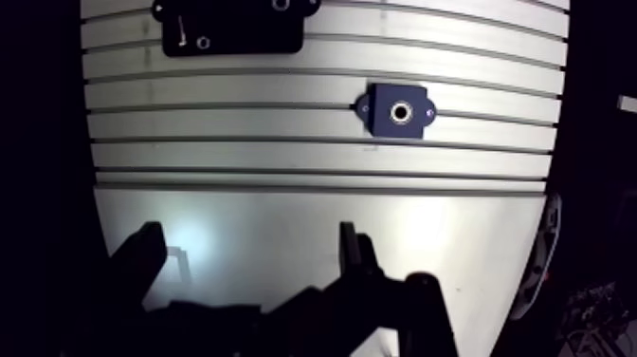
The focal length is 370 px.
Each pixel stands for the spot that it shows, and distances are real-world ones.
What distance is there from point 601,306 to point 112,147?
2641 mm

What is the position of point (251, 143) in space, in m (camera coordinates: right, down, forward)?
(-0.093, -0.066, 0.530)

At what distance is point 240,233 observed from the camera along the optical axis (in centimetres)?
57.2

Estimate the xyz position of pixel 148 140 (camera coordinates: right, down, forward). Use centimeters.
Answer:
(-26.2, -7.6, 52.7)

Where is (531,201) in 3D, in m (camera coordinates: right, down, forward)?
(0.382, 0.023, 0.559)

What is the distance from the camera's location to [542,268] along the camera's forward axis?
0.592 metres

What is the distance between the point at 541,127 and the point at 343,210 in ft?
1.206

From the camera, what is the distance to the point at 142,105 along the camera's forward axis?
1.658ft

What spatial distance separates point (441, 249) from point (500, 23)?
0.387 m

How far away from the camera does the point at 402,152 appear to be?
538 millimetres

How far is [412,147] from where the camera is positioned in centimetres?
53.5

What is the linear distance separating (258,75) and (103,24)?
10.52 inches

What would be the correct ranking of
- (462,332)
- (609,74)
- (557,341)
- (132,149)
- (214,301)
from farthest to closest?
(557,341), (609,74), (462,332), (214,301), (132,149)

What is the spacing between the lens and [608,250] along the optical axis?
1.716 metres

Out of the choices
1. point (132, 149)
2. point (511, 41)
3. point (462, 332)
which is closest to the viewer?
point (511, 41)

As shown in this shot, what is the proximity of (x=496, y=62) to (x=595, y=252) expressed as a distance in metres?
1.981

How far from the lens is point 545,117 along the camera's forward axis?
0.515 meters

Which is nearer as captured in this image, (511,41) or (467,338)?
(511,41)

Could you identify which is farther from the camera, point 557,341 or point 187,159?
point 557,341

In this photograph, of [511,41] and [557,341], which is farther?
[557,341]

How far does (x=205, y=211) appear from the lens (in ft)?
1.825

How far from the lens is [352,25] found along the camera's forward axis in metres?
0.468

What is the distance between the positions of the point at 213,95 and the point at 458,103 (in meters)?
0.363
